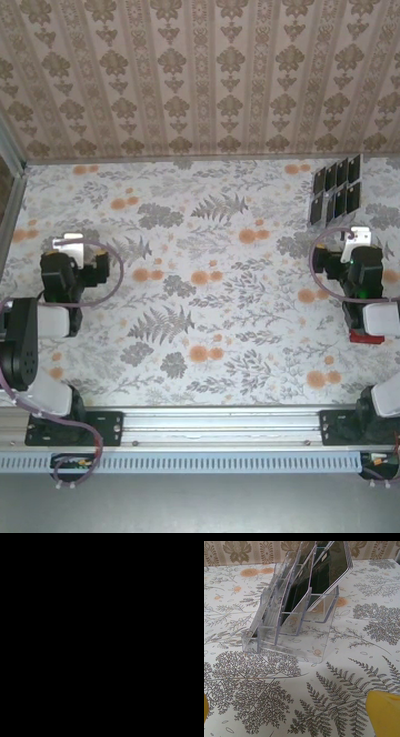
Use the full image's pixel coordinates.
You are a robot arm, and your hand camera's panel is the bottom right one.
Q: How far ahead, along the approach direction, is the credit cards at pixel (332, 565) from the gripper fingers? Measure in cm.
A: 9.9 centimeters
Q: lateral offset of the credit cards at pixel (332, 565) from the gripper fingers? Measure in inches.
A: 1.8 inches right
